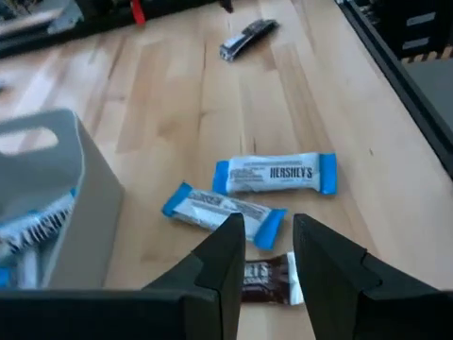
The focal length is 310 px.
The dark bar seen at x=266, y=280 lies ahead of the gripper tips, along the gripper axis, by 57 millimeters.
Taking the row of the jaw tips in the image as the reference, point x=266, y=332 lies below it.
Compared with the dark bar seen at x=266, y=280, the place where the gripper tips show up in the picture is higher.
